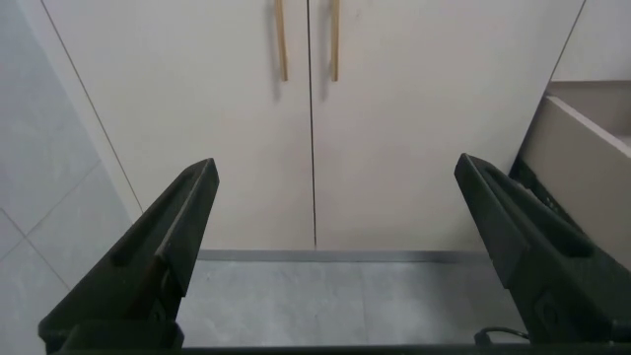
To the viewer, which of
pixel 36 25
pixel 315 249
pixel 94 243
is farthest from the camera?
pixel 315 249

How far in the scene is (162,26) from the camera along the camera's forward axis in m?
0.49

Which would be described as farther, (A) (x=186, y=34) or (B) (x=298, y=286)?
(B) (x=298, y=286)

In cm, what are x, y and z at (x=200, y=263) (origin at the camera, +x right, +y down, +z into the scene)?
(-31.7, 22.3, 89.8)

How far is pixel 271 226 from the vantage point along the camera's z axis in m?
0.75

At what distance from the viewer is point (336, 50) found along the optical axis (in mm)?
480

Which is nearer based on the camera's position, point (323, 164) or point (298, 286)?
point (323, 164)

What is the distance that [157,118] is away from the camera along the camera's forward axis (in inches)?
22.95

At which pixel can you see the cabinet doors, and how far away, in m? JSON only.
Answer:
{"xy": [315, 119], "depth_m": 0.578}

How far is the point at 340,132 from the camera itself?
593mm

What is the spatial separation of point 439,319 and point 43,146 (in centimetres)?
86.3

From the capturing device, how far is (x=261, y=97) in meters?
0.55

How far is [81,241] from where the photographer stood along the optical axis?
60.2 cm

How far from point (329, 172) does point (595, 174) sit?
0.42 metres

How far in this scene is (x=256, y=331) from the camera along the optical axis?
74.9cm

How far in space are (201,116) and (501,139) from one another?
554 millimetres

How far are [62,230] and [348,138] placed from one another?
537 mm

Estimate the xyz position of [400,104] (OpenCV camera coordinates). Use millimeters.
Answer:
(151, -139, 556)
